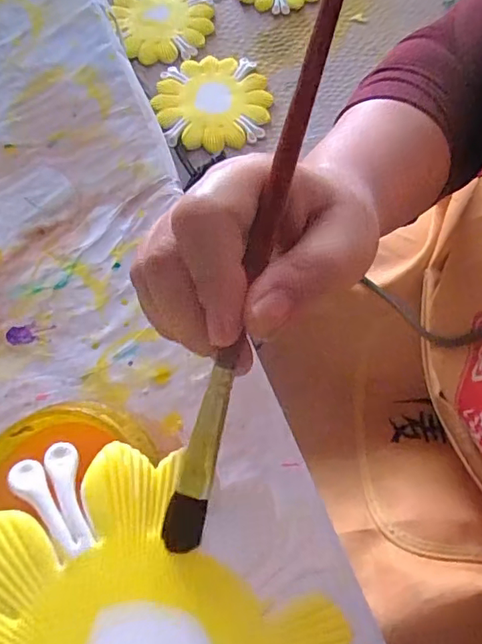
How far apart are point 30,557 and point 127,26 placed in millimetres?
570

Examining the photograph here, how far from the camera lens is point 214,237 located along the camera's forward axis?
0.149 m

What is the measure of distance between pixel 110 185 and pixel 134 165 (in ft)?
0.075

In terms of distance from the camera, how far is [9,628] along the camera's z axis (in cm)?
15.5

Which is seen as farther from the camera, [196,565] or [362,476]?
[362,476]

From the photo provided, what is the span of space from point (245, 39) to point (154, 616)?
567mm

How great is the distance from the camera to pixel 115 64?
386mm

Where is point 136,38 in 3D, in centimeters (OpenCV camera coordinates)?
(-11.8, -32.6, 54.6)

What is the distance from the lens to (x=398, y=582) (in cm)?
35.8

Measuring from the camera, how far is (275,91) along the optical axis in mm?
521

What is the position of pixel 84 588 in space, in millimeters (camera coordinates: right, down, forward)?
(-44, 74, 162)

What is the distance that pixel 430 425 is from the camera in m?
0.448

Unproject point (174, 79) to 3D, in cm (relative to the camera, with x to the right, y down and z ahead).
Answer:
(-7.3, -27.2, 53.4)

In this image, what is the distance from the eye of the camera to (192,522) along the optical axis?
17.1cm

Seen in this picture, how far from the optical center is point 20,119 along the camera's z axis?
0.383 meters

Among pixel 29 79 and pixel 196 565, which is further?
pixel 29 79

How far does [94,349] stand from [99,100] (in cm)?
19.4

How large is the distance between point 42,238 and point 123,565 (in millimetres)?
255

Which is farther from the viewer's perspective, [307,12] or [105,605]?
[307,12]

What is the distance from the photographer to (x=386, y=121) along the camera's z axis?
253 mm

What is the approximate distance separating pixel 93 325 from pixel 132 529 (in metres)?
0.192

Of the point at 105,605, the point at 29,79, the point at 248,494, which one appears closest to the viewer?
the point at 105,605

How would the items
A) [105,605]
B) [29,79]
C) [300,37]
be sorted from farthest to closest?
[300,37] > [29,79] > [105,605]
